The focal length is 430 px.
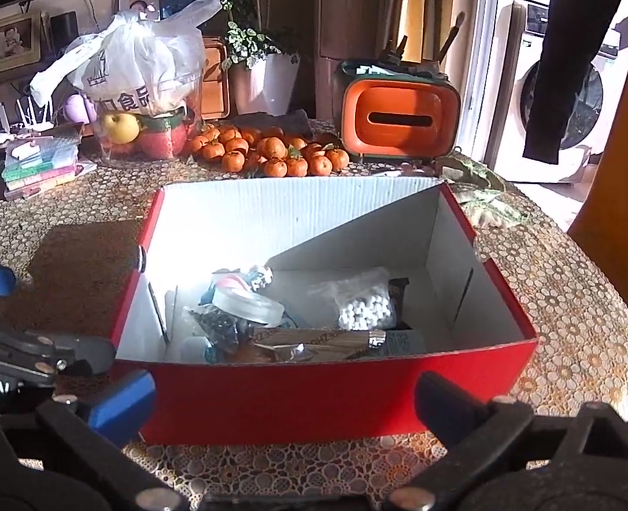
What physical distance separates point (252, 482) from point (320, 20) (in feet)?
5.852

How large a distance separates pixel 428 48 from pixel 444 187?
4.473 feet

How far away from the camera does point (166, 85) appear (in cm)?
59.5

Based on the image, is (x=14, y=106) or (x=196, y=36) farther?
(x=14, y=106)

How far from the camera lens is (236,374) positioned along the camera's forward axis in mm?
238

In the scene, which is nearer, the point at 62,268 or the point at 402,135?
the point at 62,268

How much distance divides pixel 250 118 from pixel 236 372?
671 millimetres

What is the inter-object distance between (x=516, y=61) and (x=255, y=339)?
5.445ft

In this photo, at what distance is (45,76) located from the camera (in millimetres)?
500

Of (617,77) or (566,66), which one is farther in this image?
(617,77)

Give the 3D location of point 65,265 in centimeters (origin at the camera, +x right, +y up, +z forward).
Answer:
(-30.1, -0.9, 46.2)

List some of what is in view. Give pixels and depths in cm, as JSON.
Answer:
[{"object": "orange tissue holder", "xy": [398, 120], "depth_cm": 63.8}, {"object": "red box", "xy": [332, 401], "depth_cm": 26.8}, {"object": "round table", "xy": [575, 297], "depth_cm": 45.3}, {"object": "oranges", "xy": [274, 152], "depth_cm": 62.3}]

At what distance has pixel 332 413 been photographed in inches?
10.95

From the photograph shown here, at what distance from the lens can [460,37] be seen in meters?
1.423

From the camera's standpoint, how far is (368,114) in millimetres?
630

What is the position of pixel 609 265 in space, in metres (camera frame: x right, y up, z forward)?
(0.512, -0.012, 0.618)

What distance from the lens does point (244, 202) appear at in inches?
16.21

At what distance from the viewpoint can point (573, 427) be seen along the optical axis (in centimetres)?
7.2
